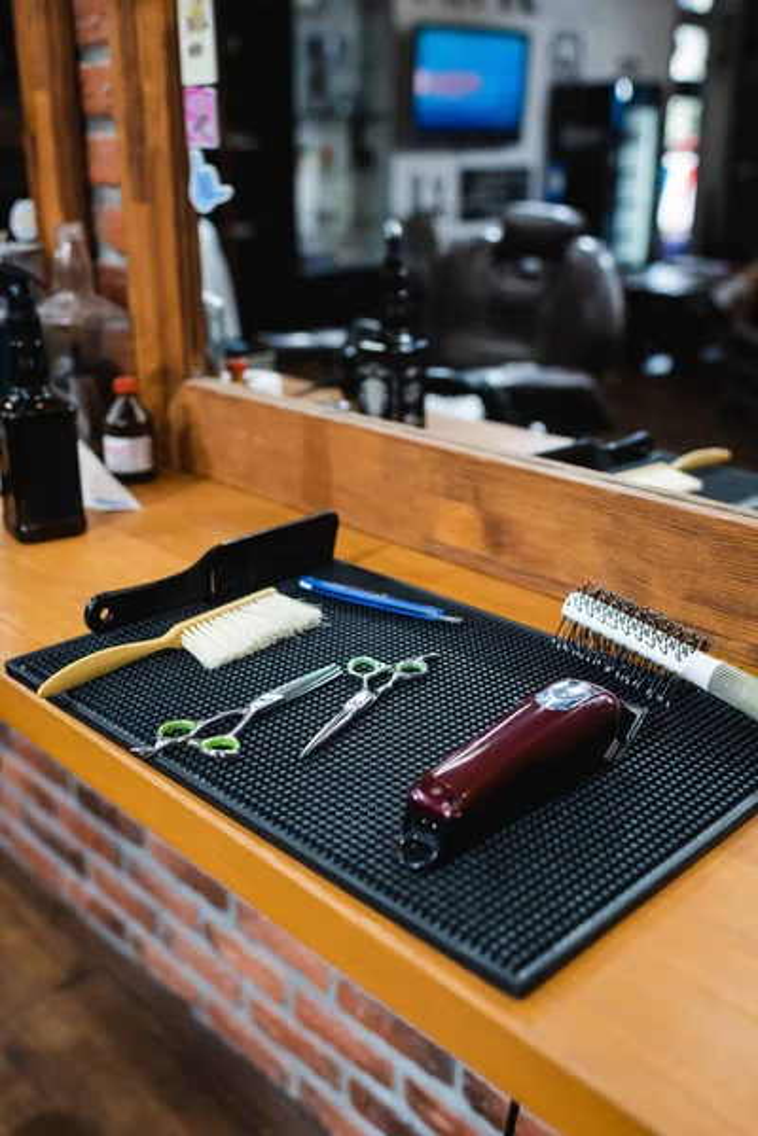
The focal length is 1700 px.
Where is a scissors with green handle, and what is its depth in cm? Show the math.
Pixel: (243, 714)
Opposite edges: (139, 756), (342, 671)
Size in the image = sqrt((342 - 139)**2 + (756 - 671)**2) = 220 px
Real size ~ 12.5 cm
Distance from the camera = focal length * real size / size in the image = 1700 * 12.5 / 220 = 96.6 cm
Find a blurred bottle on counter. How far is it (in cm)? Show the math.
Pixel: (82, 319)
Opposite edges: (61, 226), (101, 419)
Size in the image = sqrt((101 - 61)**2 + (419 - 226)**2) = 197 px
Real size ~ 17.1 cm
Distance from the camera = focal length * real size / size in the image = 1700 * 17.1 / 197 = 147.6 cm
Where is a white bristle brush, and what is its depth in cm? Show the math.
Pixel: (201, 637)
Opposite edges: (38, 690), (319, 610)
Size in the image = sqrt((319 - 38)**2 + (690 - 610)**2) = 292 px
Real size ~ 18.4 cm
Distance from the camera = focal length * real size / size in the image = 1700 * 18.4 / 292 = 107.1 cm
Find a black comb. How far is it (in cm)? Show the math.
Pixel: (222, 572)
Opposite edges: (86, 621), (336, 532)
Size in the image = sqrt((336 - 86)**2 + (621 - 532)**2) = 265 px
Real size ~ 17.7 cm
Distance from the camera = focal length * real size / size in the image = 1700 * 17.7 / 265 = 113.5 cm
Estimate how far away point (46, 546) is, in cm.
125.1
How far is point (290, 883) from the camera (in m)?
0.86
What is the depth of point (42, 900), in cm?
164.7
